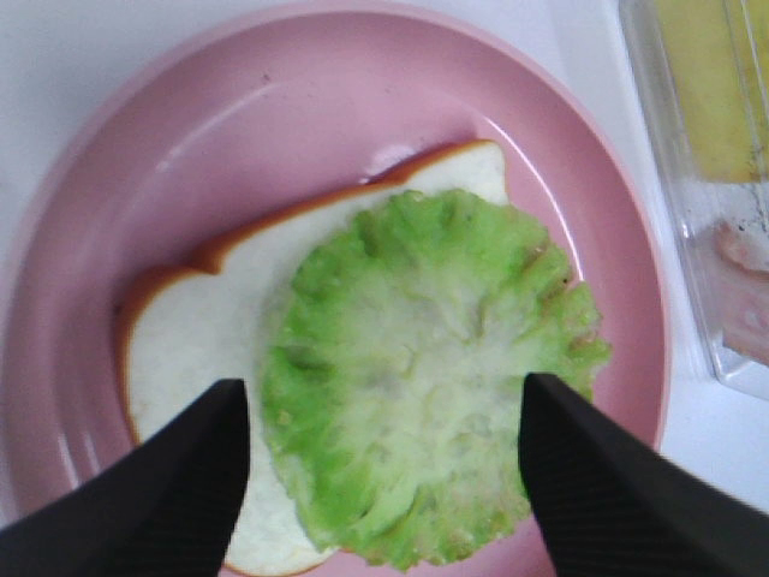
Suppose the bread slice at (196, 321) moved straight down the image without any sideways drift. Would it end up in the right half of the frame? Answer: no
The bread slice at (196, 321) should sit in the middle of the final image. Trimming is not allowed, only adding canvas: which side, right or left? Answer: left
